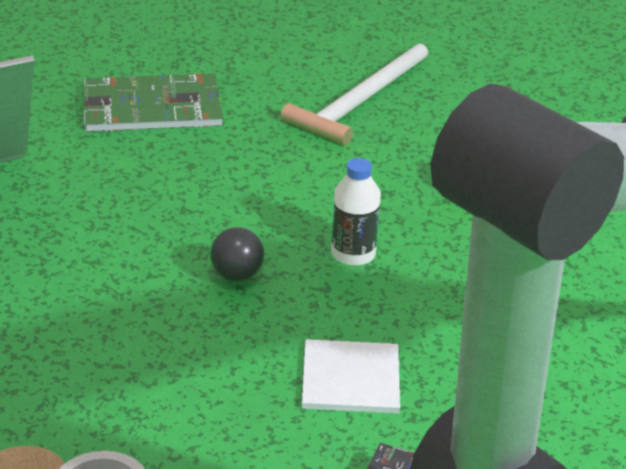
The book seen at (152, 103) is at a depth of 6 feet.
From the book seen at (152, 103) to the tile seen at (351, 376) it is 2 feet.
The tile seen at (351, 376) appears at a camera distance of 5 feet.
The z-distance from the camera to the spot at pixel (548, 103) is 7 feet.
The spot at pixel (515, 283) appears at a camera distance of 3 feet.
The camera is separated from the spot at pixel (432, 64) by 7 feet.
Along the camera's viewing axis, the hammer seen at (350, 100) is 6 feet out.
In camera coordinates, the bottle seen at (355, 215) has a depth of 5 feet.
